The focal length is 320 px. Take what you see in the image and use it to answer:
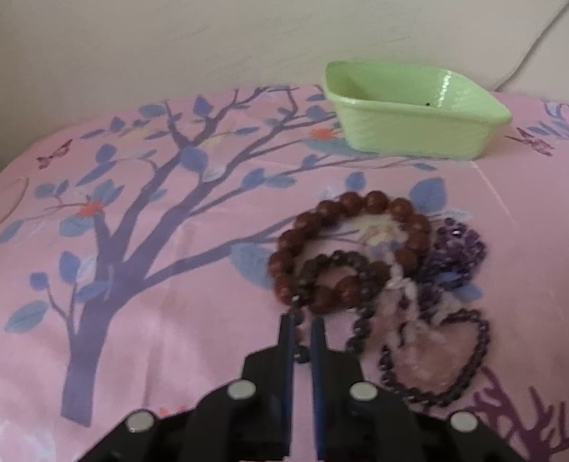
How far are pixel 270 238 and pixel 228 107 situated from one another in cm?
24.0

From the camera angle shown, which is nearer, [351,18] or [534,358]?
[534,358]

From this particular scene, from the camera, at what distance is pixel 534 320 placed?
0.468ft

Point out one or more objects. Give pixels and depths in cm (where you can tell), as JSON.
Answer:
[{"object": "dark-bead bracelet", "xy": [342, 264]}, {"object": "big brown-bead bracelet", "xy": [350, 213]}, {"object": "green plastic tray", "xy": [410, 121], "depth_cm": 23.7}, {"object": "wall", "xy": [190, 13], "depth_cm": 31.9}, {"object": "pink tree-print sheet", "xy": [137, 261], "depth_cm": 19.8}]

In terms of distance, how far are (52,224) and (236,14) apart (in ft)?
1.00

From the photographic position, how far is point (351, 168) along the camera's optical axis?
257mm

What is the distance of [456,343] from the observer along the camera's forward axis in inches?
5.58

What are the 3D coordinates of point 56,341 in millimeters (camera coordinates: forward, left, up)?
(155, 142, -65)

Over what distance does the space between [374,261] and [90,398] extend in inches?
7.04

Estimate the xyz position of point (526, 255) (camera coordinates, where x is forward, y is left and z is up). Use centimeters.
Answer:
(17.7, -16.5, -1.4)

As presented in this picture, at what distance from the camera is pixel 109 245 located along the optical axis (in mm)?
211

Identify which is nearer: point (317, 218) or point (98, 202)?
point (317, 218)

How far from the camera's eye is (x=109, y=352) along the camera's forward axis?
0.15 metres

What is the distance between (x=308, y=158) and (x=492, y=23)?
35.2 cm

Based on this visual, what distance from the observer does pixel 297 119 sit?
1.098ft

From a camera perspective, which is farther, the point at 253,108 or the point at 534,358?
the point at 253,108

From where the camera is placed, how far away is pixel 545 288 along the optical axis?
0.16 meters

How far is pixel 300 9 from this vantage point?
0.33 meters
